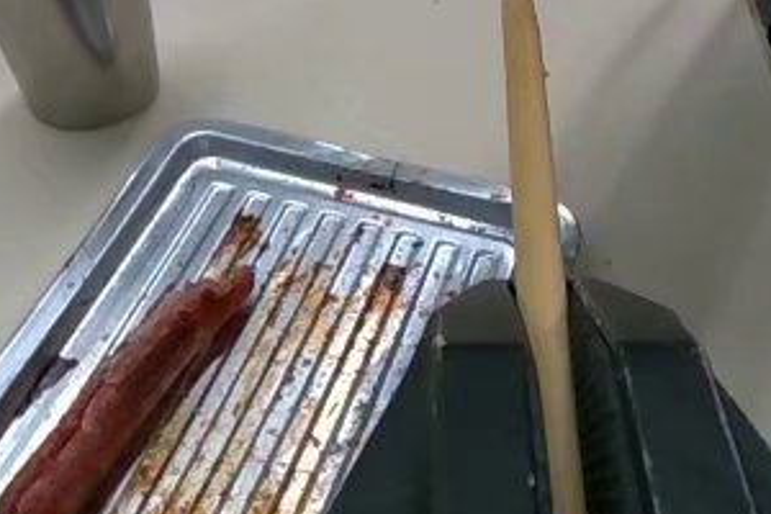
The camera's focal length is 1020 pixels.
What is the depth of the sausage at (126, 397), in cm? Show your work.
Actual size ≈ 1.9 cm
Edges: (96, 373), (152, 418)
Size in pixels = √((152 − 96)² + (418 − 373)²) = 72 px
Distance = focal length × actual size / size in pixels = 1020 × 1.9 / 72 = 26.9 cm
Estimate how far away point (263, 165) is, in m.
0.339
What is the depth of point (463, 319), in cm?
8.1
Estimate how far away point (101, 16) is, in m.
0.323
